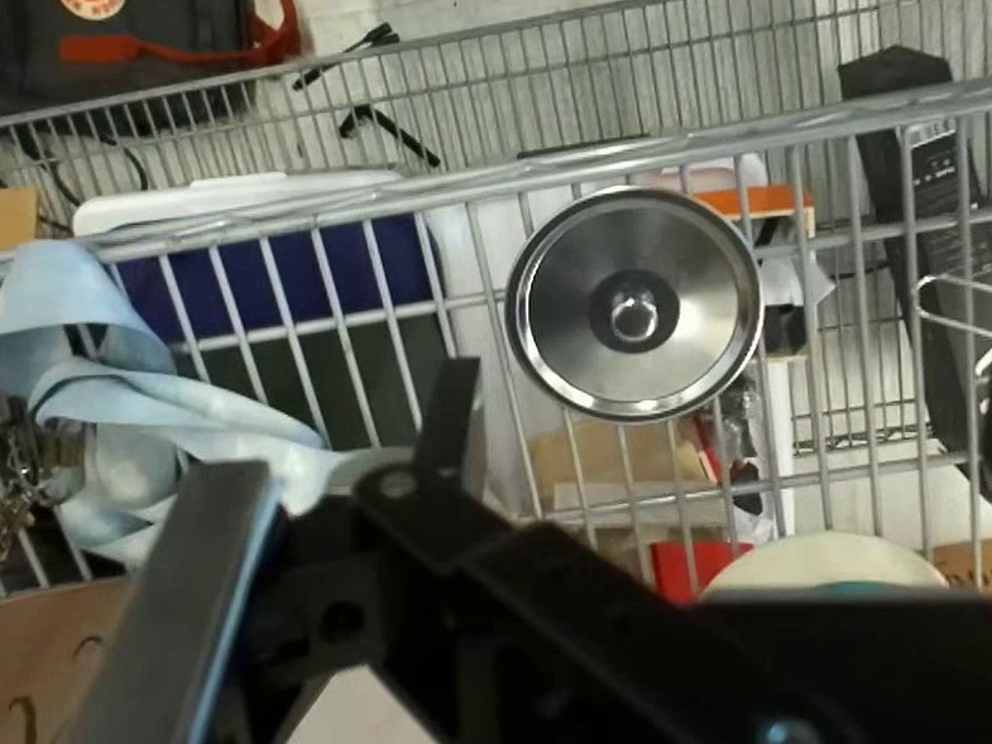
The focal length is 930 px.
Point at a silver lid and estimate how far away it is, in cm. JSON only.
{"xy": [637, 297], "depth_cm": 34.9}
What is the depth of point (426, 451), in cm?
12.1
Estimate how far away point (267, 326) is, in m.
0.374
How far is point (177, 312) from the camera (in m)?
0.367
